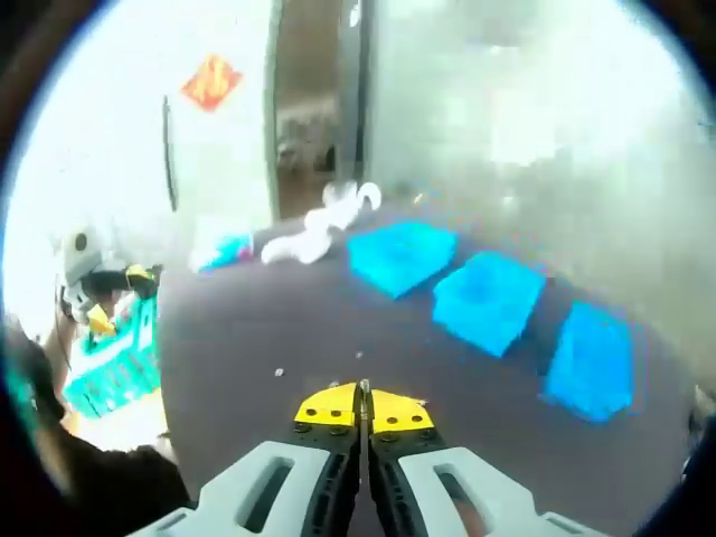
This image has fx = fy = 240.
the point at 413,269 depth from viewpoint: 35 cm.
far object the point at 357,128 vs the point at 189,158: The point at 189,158.
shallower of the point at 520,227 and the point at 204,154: The point at 520,227.
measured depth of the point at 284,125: 125 cm.
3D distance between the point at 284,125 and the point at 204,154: 56 cm.
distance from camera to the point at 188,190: 113 cm.
